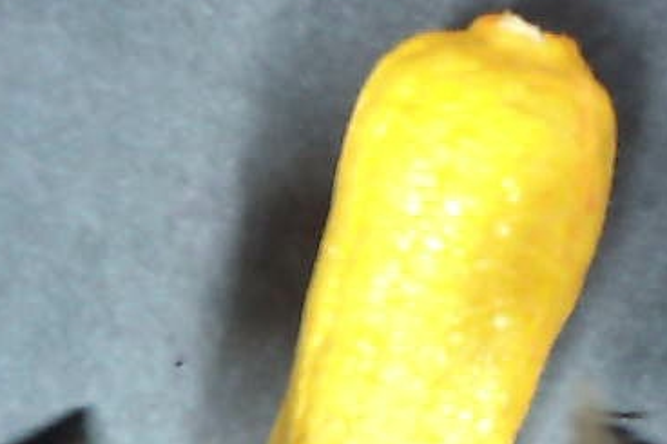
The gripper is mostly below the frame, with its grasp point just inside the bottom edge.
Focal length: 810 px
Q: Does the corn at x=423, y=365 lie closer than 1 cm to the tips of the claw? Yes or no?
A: no
